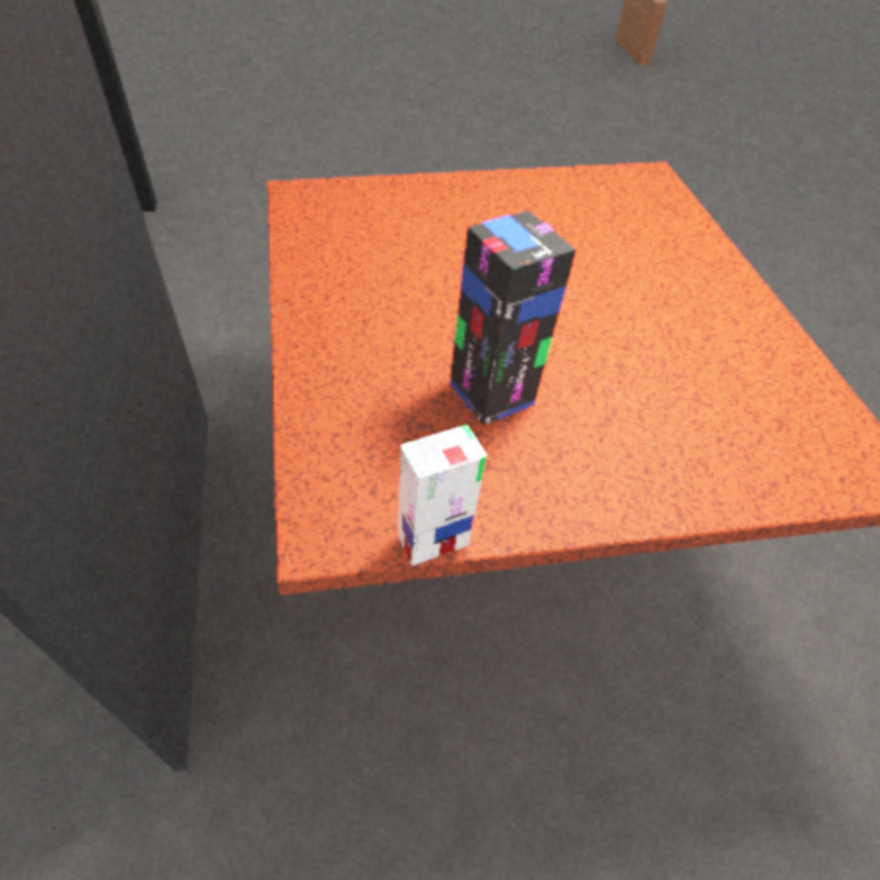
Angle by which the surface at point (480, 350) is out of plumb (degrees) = 0
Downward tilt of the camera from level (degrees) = 49
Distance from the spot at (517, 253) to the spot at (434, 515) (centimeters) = 26.9
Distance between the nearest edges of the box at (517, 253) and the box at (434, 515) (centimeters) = 14.3
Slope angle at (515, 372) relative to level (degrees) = 90
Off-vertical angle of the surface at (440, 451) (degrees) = 90
